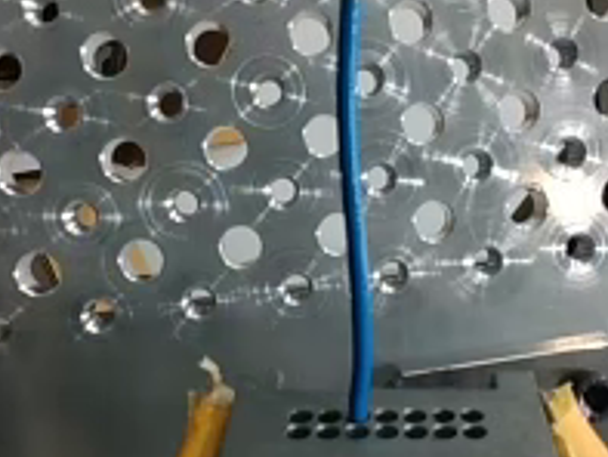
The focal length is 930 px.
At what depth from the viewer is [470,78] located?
18.9cm

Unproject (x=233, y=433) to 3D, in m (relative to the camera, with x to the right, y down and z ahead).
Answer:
(-0.009, 0.026, 0.116)

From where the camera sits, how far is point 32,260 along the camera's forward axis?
0.189m

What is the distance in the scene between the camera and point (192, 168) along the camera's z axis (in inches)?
7.41

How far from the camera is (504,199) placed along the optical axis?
0.191 metres

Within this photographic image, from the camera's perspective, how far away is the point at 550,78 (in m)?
0.189

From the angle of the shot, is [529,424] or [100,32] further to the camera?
[100,32]

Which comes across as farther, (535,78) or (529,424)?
(535,78)

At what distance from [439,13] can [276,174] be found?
0.150 feet

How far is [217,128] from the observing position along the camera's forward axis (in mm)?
188

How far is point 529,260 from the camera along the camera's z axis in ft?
0.629

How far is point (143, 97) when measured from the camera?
187 millimetres

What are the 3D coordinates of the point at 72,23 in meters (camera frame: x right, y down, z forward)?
(-0.044, -0.039, 0.186)

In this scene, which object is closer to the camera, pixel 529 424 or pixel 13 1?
pixel 529 424

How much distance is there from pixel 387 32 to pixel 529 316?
0.065 m

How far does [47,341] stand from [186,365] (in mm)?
28

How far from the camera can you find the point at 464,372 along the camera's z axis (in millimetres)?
192

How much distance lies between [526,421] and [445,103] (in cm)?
8.8

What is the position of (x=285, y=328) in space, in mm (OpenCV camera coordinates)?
(-4, 21, 191)

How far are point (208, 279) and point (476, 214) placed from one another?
0.186ft

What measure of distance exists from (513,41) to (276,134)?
0.051 m
